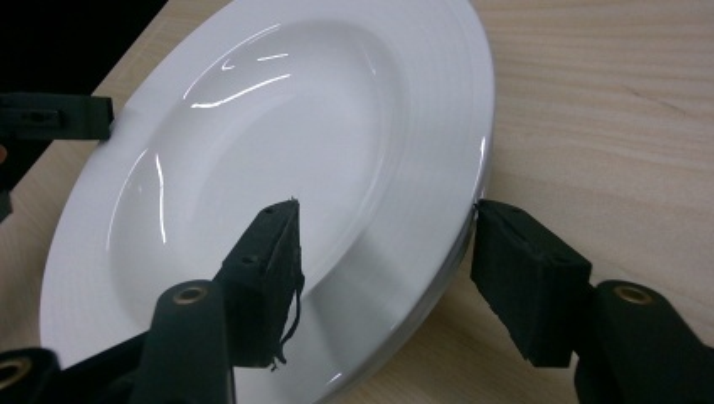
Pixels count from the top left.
Work out how far the spot at pixel (36, 221) is from the camera's viewpoint. Give it in centimeters. A rough figure will do. Number only.
31
Work out how far the spot at pixel (413, 359) is from the camera's viewpoint. Give it in centimeters. A rough figure will do. Number only.
13
Work out how far the spot at pixel (442, 249) is from the camera's viewpoint. Give it in centimeters. A rough figure will do. Number only.
8
